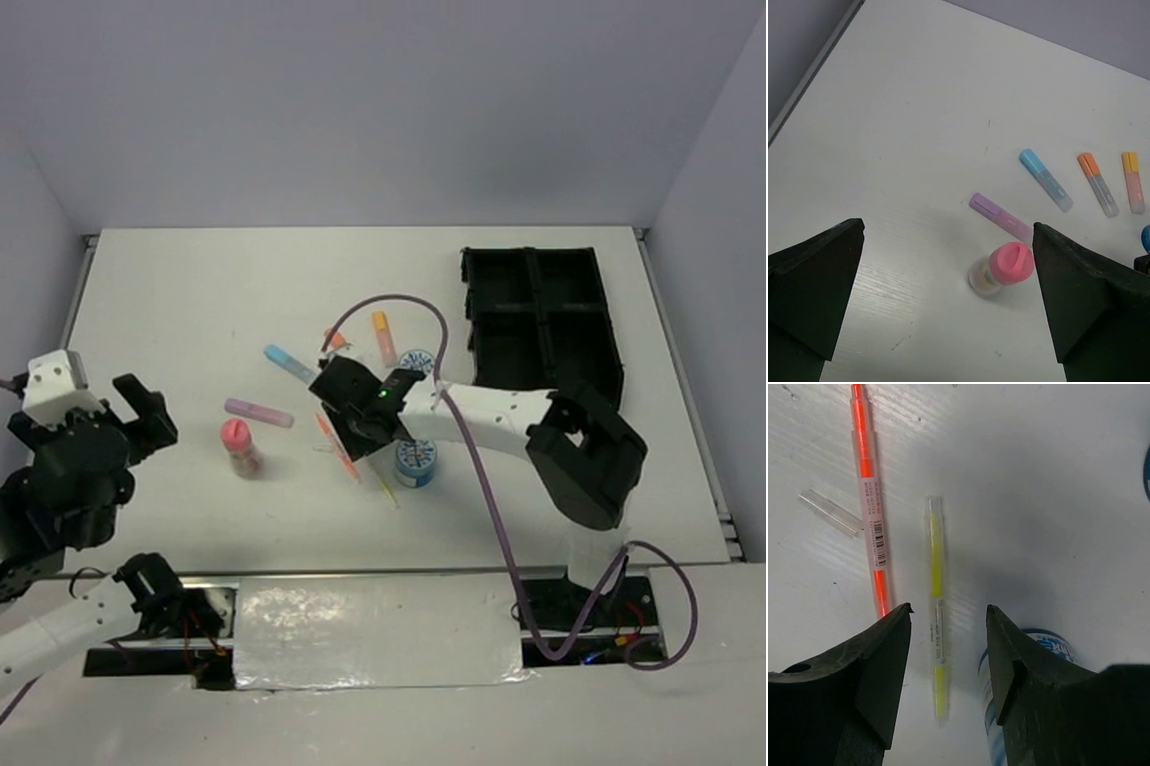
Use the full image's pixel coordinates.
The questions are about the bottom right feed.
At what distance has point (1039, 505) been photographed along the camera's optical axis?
6.51 inches

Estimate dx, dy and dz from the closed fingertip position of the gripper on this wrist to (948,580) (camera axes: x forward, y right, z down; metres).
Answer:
(0.030, -0.001, -0.015)

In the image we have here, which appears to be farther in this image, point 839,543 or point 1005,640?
point 839,543

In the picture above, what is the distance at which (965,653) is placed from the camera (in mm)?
199

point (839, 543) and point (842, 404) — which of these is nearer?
point (842, 404)

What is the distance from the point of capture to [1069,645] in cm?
19.9

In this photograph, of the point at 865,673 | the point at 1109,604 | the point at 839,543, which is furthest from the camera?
the point at 1109,604

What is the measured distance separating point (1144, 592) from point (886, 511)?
0.16 m

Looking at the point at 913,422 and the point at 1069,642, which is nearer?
the point at 913,422

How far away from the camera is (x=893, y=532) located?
168 mm

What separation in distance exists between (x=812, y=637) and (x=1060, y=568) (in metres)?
0.15

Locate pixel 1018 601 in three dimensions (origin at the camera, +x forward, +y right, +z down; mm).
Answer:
(187, 35, 16)

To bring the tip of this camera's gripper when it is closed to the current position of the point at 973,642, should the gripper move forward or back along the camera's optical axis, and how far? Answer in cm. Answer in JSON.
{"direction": "forward", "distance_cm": 4.7}

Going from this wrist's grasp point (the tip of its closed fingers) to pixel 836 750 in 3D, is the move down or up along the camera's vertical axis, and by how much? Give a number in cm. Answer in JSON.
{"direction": "down", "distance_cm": 2.0}

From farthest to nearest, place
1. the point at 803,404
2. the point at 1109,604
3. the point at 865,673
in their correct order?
the point at 1109,604, the point at 803,404, the point at 865,673

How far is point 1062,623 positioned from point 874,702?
0.14m

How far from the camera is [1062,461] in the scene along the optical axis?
0.516ft

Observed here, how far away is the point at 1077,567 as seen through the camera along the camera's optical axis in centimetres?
18.0

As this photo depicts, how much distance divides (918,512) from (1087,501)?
90 millimetres

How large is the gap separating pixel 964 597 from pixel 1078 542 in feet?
0.24

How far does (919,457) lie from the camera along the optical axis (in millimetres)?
154

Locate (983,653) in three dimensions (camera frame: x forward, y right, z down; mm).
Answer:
(200, 15, 50)

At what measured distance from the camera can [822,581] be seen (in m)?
0.18

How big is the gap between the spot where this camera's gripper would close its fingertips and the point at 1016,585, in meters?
0.05

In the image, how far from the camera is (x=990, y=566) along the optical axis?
0.18m

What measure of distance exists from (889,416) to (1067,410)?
8.5cm

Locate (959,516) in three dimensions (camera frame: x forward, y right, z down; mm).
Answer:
(166, 0, -31)
